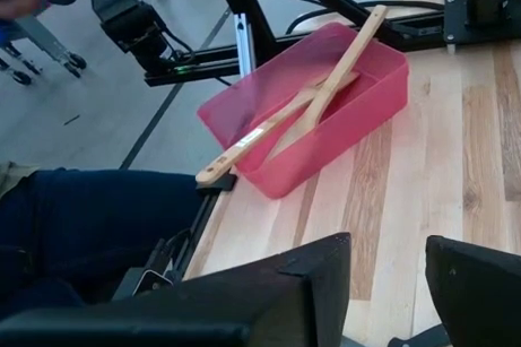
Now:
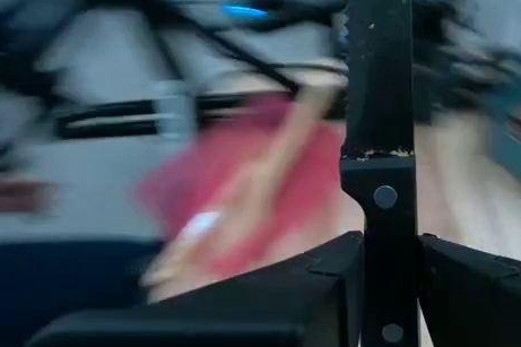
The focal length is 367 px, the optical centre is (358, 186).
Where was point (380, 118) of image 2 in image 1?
moved
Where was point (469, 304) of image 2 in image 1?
on the gripper
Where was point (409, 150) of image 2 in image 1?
moved
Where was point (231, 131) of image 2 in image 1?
[292, 61]
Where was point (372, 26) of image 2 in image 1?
out of view
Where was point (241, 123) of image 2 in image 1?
[303, 54]
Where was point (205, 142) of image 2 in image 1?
[267, 71]
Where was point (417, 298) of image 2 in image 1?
on the gripper
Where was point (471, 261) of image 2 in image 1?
on the gripper
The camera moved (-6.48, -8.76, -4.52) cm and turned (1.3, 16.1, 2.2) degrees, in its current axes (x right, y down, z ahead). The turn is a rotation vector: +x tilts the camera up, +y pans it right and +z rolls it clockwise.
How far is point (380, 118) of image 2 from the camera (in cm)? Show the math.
Same point in image 1: it moved, so can't triangulate
Depth ~ 9.9 cm
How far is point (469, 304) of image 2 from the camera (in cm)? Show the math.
Same point in image 1: it moves with the camera, so can't triangulate
Depth ~ 7.0 cm
